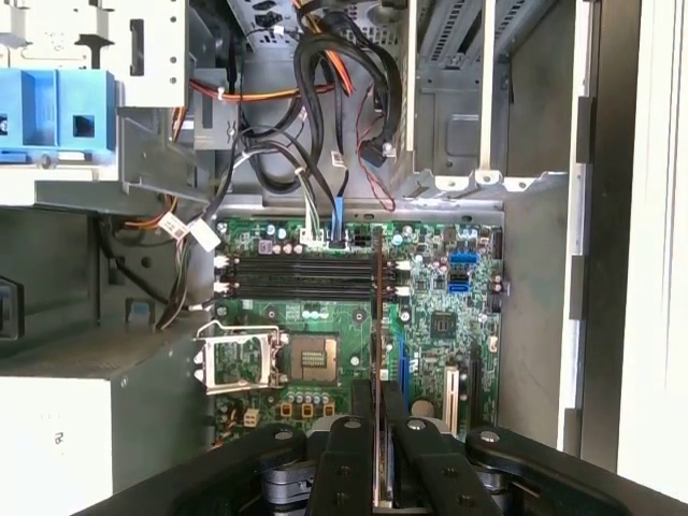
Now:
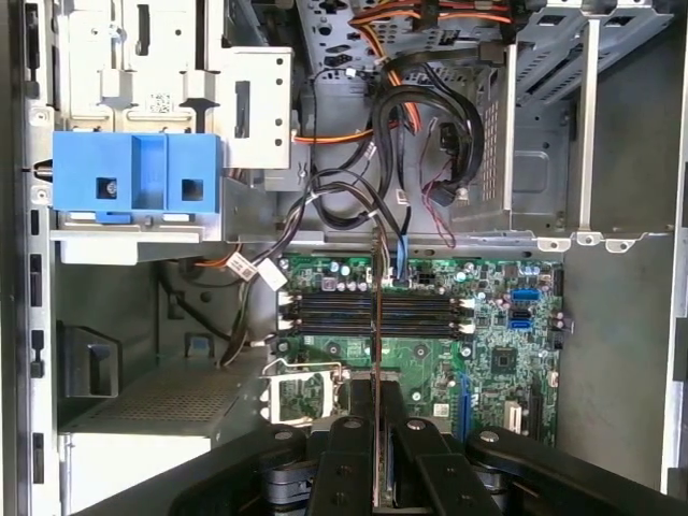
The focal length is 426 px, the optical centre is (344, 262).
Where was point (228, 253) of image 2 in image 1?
[160, 213]
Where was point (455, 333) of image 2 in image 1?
[391, 296]
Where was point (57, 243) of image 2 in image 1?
out of view
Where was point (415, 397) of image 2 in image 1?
[354, 362]
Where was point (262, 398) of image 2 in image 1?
[196, 360]
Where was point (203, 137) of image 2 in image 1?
[94, 72]
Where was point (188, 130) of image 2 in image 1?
[83, 68]
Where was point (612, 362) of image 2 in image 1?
[539, 319]
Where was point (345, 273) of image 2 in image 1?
[282, 236]
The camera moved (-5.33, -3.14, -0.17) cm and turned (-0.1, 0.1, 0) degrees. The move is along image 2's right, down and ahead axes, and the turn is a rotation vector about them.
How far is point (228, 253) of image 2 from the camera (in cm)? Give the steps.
In image 1: (160, 213)
Lens distortion: small
Without the rotation = (160, 213) rotated by (0.1, -0.1, 0) degrees = (159, 212)
Disparity in x = 159 - 228 = -69 px
Pixels from centre = 159 - 344 = -185 px
Depth = (focal length × move right - pixels from centre × move ahead) / disparity = (426 × (-5.33) - (-185) × (-0.17)) / (-69) = (-2270.58 - 31.45) / (-69) = -2302.03 / (-69) = 33.4 cm
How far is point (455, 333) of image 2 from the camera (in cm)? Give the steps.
In image 1: (391, 296)
Lens distortion: small
Without the rotation = (391, 296) rotated by (0.1, -0.1, 0) degrees = (390, 295)
Disparity in x = 390 - 455 = -65 px
Pixels from centre = 390 - 344 = 46 px
Depth = (focal length × move right - pixels from centre × move ahead) / disparity = (426 × (-5.33) - 46 × (-0.17)) / (-65) = (-2270.58 - (-7.82)) / (-65) = -2262.76 / (-65) = 34.8 cm
